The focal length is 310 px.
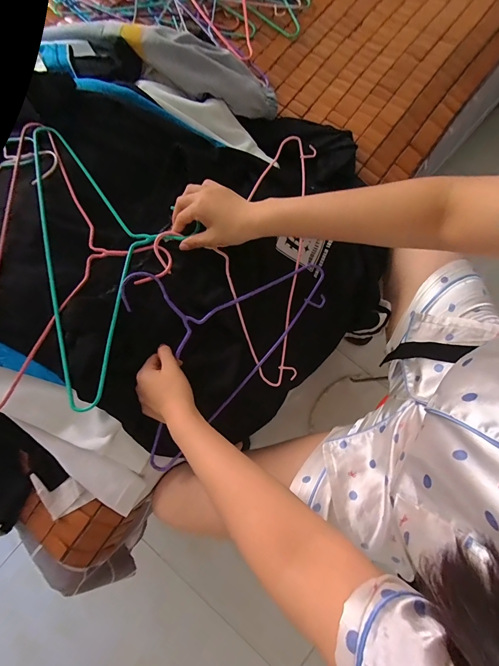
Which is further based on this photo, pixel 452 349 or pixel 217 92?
pixel 217 92

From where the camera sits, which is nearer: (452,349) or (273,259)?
(452,349)

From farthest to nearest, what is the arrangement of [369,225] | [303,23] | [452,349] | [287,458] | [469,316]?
[303,23] → [287,458] → [469,316] → [452,349] → [369,225]

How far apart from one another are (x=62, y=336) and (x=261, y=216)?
29.8 centimetres

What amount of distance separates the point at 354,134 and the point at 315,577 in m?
0.69

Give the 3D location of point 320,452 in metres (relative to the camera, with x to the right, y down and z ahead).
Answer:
(0.107, 0.179, 0.468)

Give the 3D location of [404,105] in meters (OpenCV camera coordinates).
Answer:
(0.306, -0.448, 0.617)

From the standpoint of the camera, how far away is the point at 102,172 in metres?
0.48

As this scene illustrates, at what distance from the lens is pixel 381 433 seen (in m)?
0.42

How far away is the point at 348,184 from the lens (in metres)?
0.57

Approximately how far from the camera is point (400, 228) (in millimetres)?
338

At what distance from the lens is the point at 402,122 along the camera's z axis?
0.61 meters

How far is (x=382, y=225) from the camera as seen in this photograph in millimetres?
343

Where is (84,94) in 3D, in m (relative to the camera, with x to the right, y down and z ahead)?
(-0.240, -0.346, 0.455)

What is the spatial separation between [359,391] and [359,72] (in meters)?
0.81

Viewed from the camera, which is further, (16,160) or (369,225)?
(16,160)

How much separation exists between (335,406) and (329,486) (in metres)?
0.59

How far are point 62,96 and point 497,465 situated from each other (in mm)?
666

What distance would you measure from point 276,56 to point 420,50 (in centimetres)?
29.7

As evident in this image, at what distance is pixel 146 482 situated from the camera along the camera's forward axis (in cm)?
48.4

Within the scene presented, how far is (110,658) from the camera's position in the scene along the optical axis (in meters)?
1.09

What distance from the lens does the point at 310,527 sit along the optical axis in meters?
0.27

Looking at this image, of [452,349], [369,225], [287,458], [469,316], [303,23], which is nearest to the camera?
[369,225]
